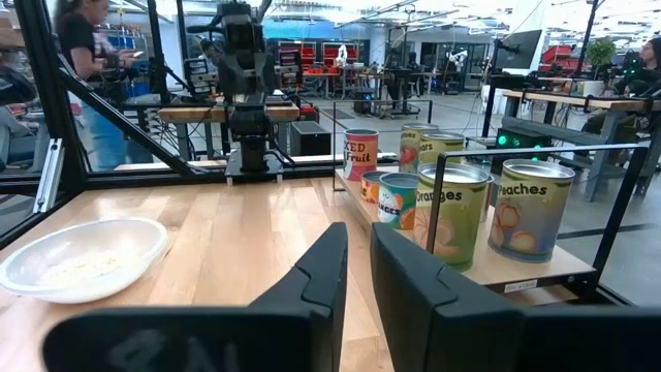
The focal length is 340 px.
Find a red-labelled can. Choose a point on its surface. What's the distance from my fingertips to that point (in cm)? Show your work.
Where the fingertips would meet: at (362, 244), depth ~ 10.9 cm
Red-labelled can: at (362, 138), depth ~ 58.5 cm
Ahead = object depth - fingertip depth = 58.5 - 10.9 = 47.6 cm
Right of the fingertips ~ 4.5 cm
Down from the fingertips ~ -10.2 cm
Straight-line distance = sqrt(ahead**2 + right**2 + down**2) = sqrt(47.6**2 + 4.5**2 + (-10.2)**2) = 48.9 cm
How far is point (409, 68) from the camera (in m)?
4.44
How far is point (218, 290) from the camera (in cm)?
38.6
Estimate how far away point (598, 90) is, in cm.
249.2
